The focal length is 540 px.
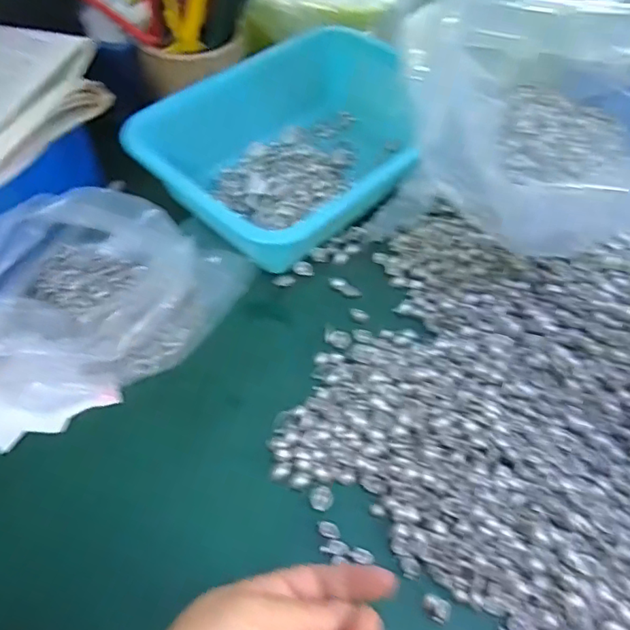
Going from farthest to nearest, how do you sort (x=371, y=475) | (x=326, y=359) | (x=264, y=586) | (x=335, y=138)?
(x=335, y=138), (x=326, y=359), (x=371, y=475), (x=264, y=586)

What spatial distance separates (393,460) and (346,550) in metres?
0.062

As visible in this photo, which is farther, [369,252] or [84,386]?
[369,252]

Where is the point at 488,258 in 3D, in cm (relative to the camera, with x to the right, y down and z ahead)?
(13.2, -4.3, 41.0)

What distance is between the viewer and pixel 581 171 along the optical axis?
40.1 cm

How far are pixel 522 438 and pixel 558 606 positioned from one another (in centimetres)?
9.6

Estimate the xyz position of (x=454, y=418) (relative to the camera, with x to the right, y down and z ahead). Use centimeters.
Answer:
(9.2, 6.8, 35.4)

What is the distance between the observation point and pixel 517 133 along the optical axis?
1.353 ft

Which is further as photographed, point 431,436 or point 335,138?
point 335,138

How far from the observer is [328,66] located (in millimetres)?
536

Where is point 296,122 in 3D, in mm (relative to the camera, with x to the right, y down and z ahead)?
(-19, -196, 548)

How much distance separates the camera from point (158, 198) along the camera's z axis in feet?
1.691

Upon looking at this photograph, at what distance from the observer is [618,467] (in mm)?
337

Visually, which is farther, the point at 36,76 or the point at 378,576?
the point at 36,76

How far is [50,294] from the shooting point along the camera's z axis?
388 mm

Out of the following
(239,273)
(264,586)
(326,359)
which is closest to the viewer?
(264,586)

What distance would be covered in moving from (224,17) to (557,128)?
29.3 cm

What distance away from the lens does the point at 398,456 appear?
342 millimetres

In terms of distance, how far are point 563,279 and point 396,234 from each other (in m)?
0.142

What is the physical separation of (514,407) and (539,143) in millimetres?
203

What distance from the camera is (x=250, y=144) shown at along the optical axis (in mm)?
526

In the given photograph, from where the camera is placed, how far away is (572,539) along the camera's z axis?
31.4cm

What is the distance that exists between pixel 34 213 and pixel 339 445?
10.46 inches
